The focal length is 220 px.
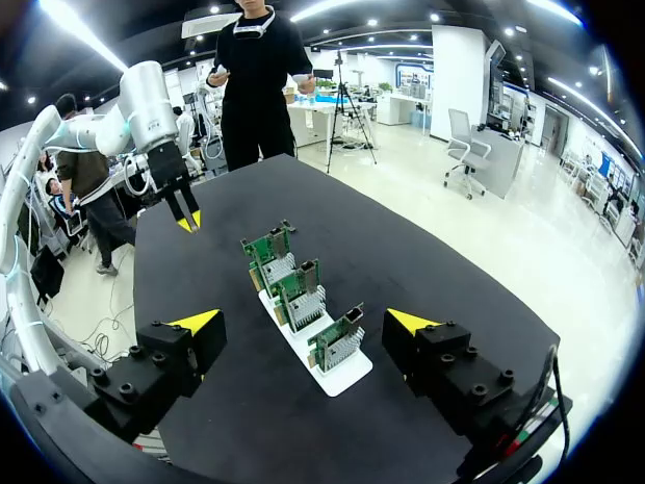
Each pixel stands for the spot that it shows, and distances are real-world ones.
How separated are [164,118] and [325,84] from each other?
140.36 inches

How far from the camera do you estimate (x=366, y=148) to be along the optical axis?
312.4cm

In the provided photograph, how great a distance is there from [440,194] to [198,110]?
3.015m

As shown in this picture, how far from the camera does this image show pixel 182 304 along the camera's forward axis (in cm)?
36.8

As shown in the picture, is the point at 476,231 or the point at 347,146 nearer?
the point at 476,231

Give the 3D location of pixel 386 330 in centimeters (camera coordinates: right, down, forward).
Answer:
(3.4, 4.7, 10.7)

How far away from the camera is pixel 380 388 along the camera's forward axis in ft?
0.833

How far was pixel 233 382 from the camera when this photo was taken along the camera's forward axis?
0.264 meters

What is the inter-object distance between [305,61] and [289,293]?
1083 mm

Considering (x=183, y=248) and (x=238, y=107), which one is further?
(x=238, y=107)

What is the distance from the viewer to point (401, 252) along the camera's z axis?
0.442m

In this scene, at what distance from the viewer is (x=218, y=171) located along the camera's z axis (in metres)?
2.340

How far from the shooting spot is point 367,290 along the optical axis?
381 mm

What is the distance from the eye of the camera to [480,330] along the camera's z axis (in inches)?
11.33

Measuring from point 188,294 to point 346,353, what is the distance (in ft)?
1.111

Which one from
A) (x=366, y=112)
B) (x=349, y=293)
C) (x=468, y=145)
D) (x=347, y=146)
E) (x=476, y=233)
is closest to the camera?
(x=349, y=293)

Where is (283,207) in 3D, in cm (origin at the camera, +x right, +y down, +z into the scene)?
(-10.5, -9.3, 58.6)

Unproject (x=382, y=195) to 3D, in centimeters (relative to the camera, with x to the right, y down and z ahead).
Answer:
(60.0, -46.4, 211.2)

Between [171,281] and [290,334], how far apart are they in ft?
1.020

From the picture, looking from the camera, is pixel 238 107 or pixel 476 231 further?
pixel 476 231

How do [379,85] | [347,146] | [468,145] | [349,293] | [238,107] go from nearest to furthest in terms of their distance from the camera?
[349,293] → [238,107] → [468,145] → [347,146] → [379,85]

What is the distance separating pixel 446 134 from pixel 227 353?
14.980 feet

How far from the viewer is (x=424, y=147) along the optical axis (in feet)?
10.491
